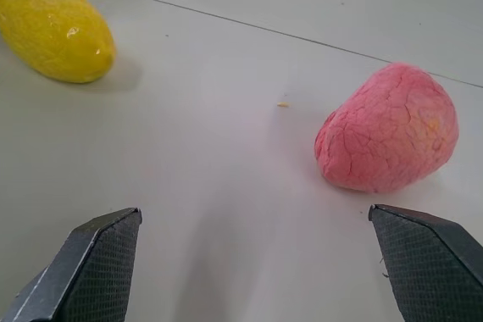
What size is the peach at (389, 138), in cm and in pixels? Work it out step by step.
Actual size ~ 5.5 cm
Edges: (350, 97), (424, 176)
Apparent size = sqrt((424 - 350)**2 + (176 - 97)**2) = 108 px
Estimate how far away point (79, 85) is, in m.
0.208
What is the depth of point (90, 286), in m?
0.066
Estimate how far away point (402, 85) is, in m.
0.156
